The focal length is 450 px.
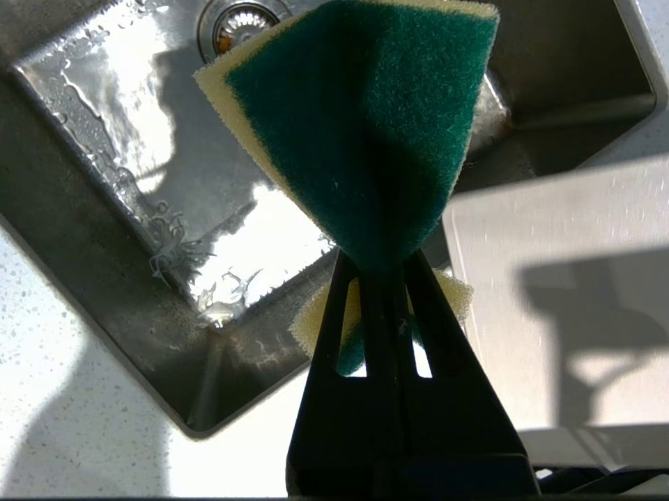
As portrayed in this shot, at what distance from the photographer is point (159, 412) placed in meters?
0.35

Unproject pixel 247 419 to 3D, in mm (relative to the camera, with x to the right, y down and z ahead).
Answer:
(-71, 138, 367)

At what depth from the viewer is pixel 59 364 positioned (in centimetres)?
33.4

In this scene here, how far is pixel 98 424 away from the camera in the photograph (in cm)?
34.5

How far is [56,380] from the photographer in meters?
0.34

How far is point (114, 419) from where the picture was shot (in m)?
0.35

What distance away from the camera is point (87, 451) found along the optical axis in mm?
346

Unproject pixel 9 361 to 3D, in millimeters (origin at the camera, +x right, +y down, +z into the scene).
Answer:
(-235, 81, 327)

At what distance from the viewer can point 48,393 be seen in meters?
0.34

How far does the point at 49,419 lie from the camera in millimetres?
338

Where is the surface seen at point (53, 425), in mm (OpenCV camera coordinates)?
(-212, 132, 339)

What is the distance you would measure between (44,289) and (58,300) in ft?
0.04

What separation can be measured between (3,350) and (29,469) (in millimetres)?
95

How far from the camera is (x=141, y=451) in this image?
354mm
